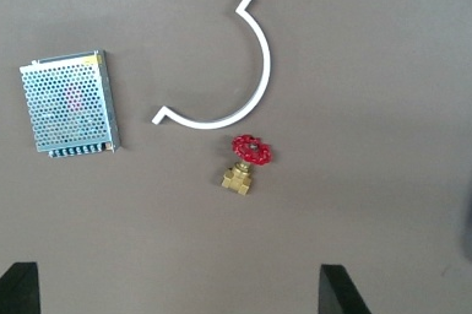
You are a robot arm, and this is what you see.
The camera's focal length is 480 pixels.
Across and up/down, how far is the white curved clip at pixel (164, 112) from where the TCP is pointing?
A. 4.6 centimeters to the right / 2.2 centimeters up B. 4.6 centimeters to the left / 2.2 centimeters up C. 4.6 centimeters to the left / 2.2 centimeters down D. 4.6 centimeters to the right / 2.2 centimeters down
Answer: B. 4.6 centimeters to the left / 2.2 centimeters up
What's the approach distance from the fingertips to the white curved clip at pixel (164, 112)?
A. 43.9 centimeters B. 26.8 centimeters C. 16.4 centimeters D. 10.0 centimeters
Answer: A. 43.9 centimeters
